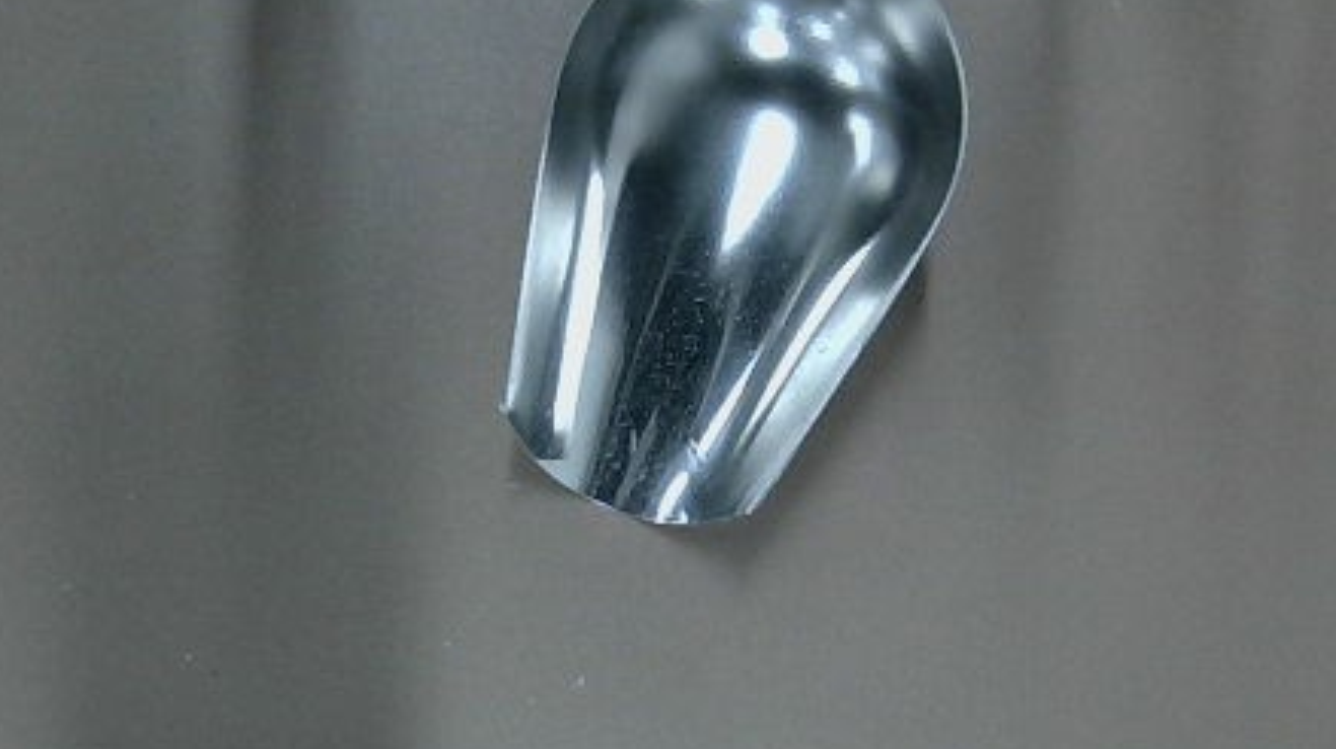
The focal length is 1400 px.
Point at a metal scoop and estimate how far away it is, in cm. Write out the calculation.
Position in the image: (759, 108)
Edges: (552, 124), (943, 202)
Size in pixels = √((943 − 552)² + (202 − 124)²) = 399 px
True size ≈ 9.8 cm
Depth = focal length × true size ÷ size in pixels = 1400 × 9.8 ÷ 399 = 34.4 cm
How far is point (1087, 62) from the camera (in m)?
0.38
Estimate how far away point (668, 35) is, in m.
0.34
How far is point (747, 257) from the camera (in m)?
0.35
